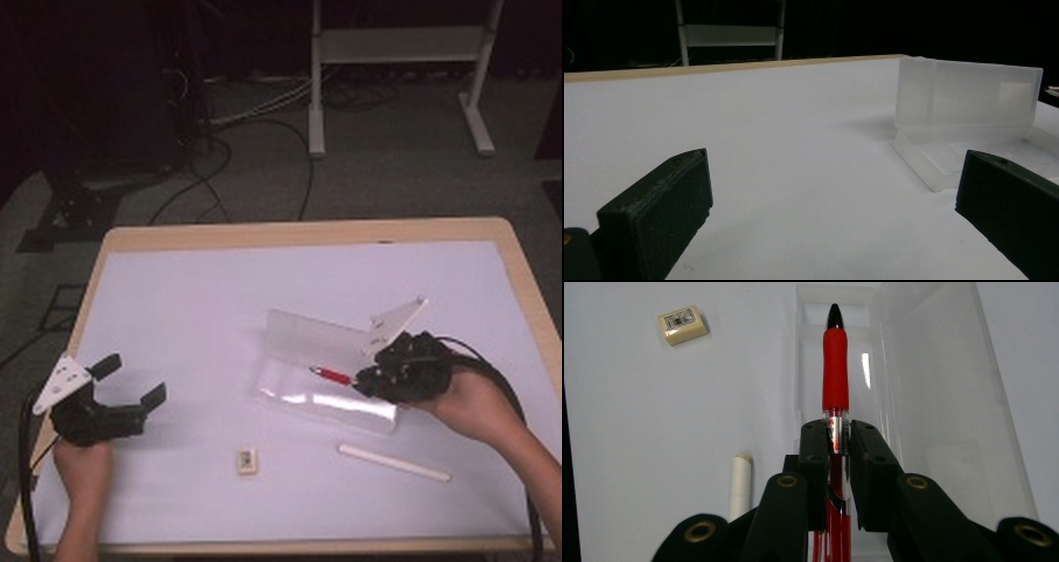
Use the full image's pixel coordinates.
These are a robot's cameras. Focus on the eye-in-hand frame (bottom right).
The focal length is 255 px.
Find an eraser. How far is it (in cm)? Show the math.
Position in the image: (683, 323)
Endpoints: (663, 331), (702, 318)
Span in the image = √((702 − 663)² + (331 − 318)²) = 41 px
Real span ≈ 3.3 cm
Depth = focal length × real span ÷ span in the image = 255 × 3.3 ÷ 41 = 20.5 cm
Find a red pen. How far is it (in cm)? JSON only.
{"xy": [835, 370], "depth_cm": 10.9}
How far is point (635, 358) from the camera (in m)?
0.208
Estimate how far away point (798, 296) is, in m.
0.236
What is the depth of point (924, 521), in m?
0.054
